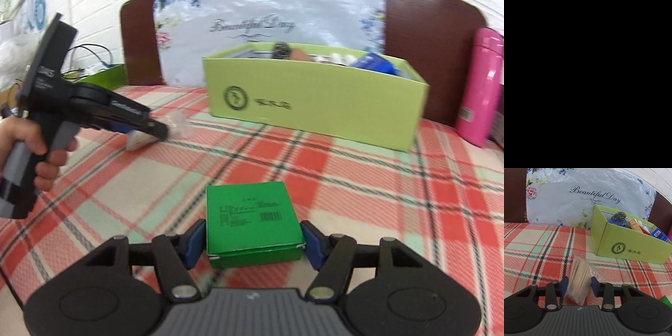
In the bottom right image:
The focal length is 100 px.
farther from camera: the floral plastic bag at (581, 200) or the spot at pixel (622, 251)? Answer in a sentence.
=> Measured from the camera, the farther of the floral plastic bag at (581, 200) and the spot at pixel (622, 251) is the floral plastic bag at (581, 200).
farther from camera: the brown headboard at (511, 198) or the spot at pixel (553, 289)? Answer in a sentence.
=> Measured from the camera, the farther of the brown headboard at (511, 198) and the spot at pixel (553, 289) is the brown headboard at (511, 198).
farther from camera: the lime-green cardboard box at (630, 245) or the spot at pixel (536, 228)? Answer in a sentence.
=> Measured from the camera, the farther of the lime-green cardboard box at (630, 245) and the spot at pixel (536, 228) is the spot at pixel (536, 228).
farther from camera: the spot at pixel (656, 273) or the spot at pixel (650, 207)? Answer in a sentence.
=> Measured from the camera, the farther of the spot at pixel (656, 273) and the spot at pixel (650, 207) is the spot at pixel (650, 207).
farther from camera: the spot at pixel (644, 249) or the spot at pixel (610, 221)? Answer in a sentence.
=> Measured from the camera, the farther of the spot at pixel (644, 249) and the spot at pixel (610, 221) is the spot at pixel (610, 221).
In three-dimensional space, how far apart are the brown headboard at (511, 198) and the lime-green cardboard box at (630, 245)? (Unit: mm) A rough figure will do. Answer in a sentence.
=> The real-world distance between the brown headboard at (511, 198) and the lime-green cardboard box at (630, 245) is approximately 433mm.
